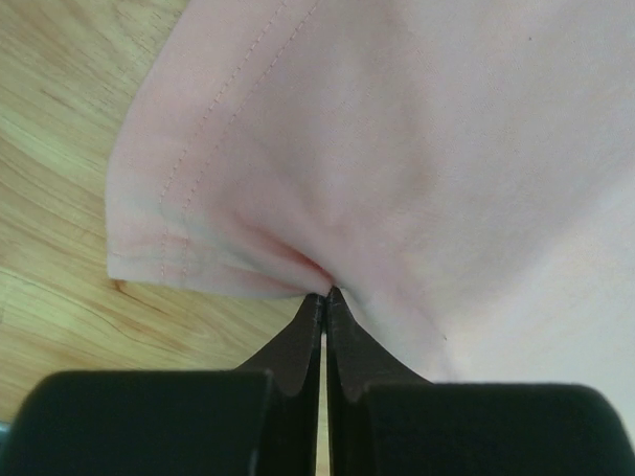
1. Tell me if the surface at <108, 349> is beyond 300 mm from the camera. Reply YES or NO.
NO
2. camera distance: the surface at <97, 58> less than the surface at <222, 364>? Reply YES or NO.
YES
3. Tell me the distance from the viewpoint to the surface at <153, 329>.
154 mm
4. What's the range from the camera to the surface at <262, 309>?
157 mm
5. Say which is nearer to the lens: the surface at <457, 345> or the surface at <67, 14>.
The surface at <67, 14>
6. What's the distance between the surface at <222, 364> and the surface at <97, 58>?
118 mm
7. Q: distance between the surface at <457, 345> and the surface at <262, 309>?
93 mm
